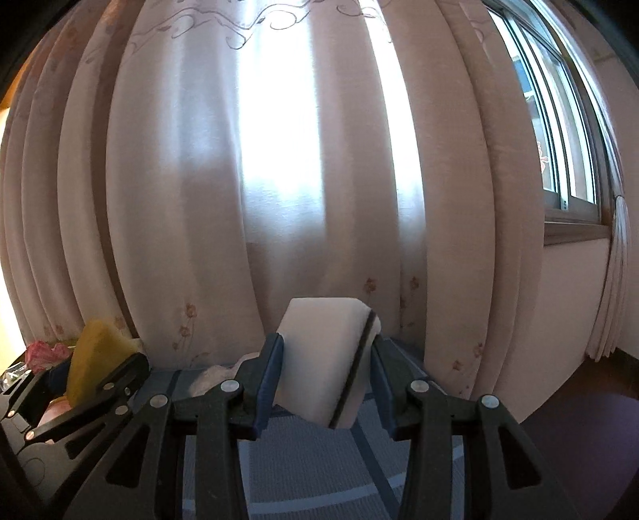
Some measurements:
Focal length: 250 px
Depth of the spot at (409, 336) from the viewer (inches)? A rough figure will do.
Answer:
About 14 inches from the camera.
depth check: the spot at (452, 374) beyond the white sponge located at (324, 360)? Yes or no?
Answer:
Yes.
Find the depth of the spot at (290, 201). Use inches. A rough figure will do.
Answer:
11 inches.
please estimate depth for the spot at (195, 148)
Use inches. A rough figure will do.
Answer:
About 9 inches.
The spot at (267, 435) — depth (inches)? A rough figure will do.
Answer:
Close to 7 inches.
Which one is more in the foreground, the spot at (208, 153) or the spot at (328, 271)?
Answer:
Going with the spot at (208, 153).
